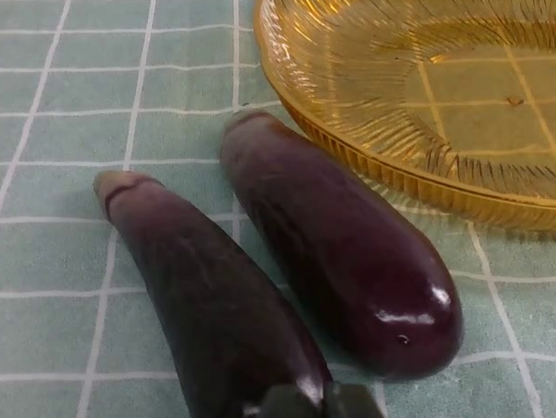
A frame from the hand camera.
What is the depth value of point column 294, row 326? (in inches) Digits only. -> 9.4
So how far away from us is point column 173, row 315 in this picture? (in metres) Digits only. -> 0.247
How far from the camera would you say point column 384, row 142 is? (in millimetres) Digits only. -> 363
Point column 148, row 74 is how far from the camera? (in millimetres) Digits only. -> 410
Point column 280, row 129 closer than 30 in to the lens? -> yes
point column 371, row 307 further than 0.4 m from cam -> no
